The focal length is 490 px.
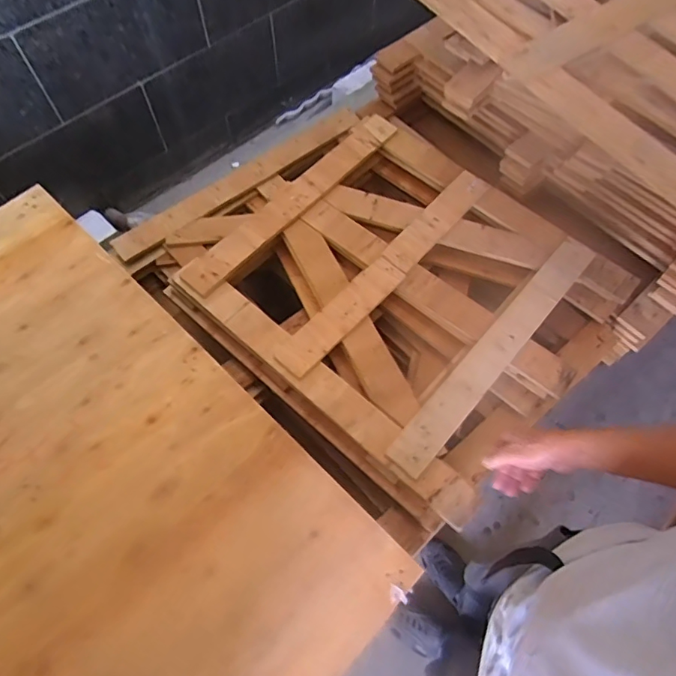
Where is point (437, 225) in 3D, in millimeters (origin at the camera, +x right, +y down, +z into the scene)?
(247, -279, 1223)

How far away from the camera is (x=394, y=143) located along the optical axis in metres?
1.357

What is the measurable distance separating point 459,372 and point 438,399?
0.250ft

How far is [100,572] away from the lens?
74.4cm

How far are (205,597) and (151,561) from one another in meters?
0.100

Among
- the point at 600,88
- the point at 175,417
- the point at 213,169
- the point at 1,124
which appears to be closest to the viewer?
the point at 175,417

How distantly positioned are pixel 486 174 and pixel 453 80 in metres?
0.432

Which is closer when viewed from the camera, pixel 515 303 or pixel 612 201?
pixel 515 303

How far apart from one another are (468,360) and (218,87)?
1.787m

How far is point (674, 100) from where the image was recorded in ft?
3.317

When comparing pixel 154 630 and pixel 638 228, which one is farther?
pixel 638 228

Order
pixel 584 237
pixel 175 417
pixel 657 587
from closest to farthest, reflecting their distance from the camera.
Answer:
pixel 657 587 < pixel 175 417 < pixel 584 237

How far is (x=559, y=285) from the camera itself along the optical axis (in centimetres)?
115.7

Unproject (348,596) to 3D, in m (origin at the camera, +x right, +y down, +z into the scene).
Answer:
(0.016, 0.390, 0.736)

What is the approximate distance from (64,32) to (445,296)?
4.838ft

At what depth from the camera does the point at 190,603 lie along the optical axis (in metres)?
0.722

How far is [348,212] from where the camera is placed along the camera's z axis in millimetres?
1242

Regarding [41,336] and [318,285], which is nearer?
[41,336]

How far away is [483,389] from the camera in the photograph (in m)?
1.027

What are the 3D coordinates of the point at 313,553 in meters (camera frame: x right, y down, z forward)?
(-0.038, 0.336, 0.762)

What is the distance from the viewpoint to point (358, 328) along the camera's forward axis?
107.3 cm

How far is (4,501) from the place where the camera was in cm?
77.8

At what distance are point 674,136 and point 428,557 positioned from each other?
44.81 inches
